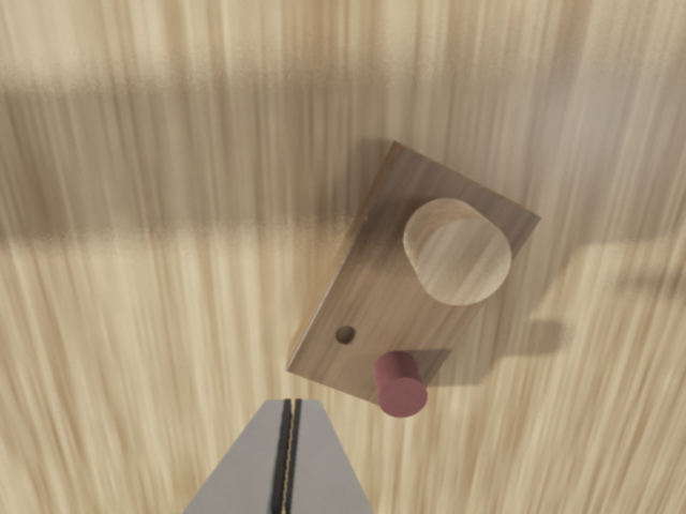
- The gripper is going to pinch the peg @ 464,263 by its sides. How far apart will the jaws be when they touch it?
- 28 mm
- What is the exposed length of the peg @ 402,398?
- 17 mm
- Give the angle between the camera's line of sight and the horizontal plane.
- 68°
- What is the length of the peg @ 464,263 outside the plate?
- 25 mm
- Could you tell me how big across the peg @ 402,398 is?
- 18 mm
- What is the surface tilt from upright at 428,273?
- 90°
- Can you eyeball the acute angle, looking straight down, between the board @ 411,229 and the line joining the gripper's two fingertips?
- 65°
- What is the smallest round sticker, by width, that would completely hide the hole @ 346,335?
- 9 mm
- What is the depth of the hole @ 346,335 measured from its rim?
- 4 mm
